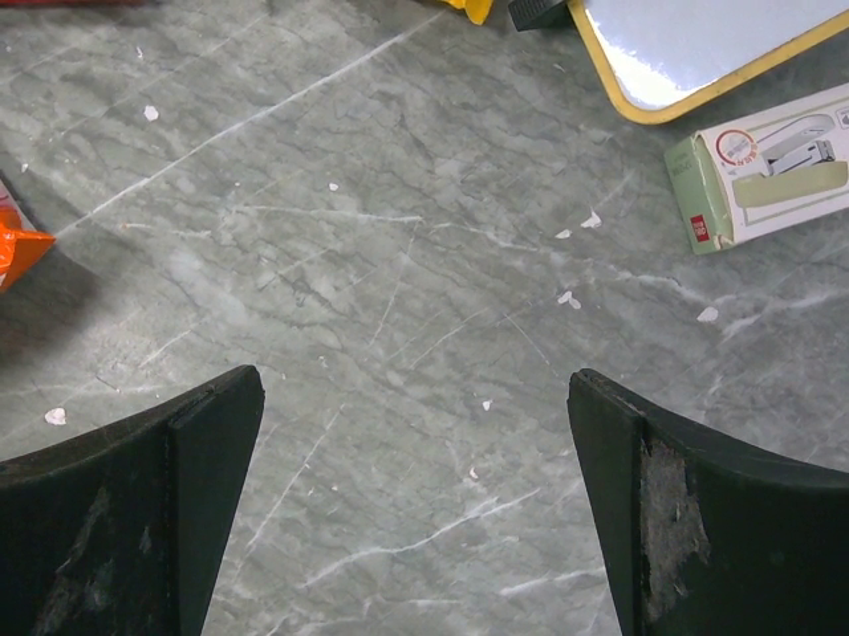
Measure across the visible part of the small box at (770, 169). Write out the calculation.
Real span ≈ 5.2 cm
Edges: (753, 115), (789, 226)
Apparent span = √((789 - 753)² + (226 - 115)²) = 117 px
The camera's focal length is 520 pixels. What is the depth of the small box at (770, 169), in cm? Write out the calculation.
Distance = focal length · real span / apparent span = 520 · 5.2 / 117 = 23.1 cm
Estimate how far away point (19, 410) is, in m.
0.261
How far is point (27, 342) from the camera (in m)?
0.260
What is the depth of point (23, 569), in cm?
6.1
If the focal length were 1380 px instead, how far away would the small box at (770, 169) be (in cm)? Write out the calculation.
Distance = focal length · real span / apparent span = 1380 · 5.2 / 117 = 61.3 cm
